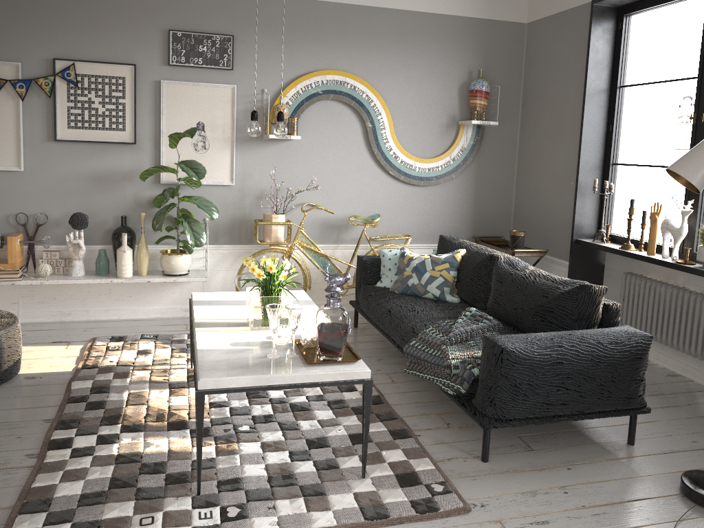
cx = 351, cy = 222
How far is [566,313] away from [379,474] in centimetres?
129

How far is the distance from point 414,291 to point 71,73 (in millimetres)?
3003

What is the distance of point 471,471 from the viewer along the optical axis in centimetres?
276

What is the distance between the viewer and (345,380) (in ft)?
8.35

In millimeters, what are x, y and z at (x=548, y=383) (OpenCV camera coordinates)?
(898, 739, 2783)

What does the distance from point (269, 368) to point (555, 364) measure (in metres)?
1.30

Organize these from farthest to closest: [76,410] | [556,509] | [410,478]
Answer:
1. [76,410]
2. [410,478]
3. [556,509]

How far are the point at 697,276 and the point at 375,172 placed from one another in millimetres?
2572

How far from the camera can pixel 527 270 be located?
3.67 meters

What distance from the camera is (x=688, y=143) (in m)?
42.1

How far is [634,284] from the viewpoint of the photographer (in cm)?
448

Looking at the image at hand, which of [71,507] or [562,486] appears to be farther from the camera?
[562,486]

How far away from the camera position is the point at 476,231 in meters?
5.65

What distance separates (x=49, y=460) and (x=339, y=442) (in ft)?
4.26

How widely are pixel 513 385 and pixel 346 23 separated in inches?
135

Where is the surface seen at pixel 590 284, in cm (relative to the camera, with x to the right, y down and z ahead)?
(123, 32, 314)

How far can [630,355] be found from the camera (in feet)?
9.58

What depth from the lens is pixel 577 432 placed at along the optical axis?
3.20 m

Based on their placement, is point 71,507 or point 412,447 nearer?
point 71,507

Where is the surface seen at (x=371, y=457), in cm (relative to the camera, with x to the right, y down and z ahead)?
(9, 110, 285)

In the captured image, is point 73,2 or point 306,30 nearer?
point 73,2

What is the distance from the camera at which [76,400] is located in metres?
3.27

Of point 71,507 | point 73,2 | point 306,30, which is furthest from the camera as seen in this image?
point 306,30
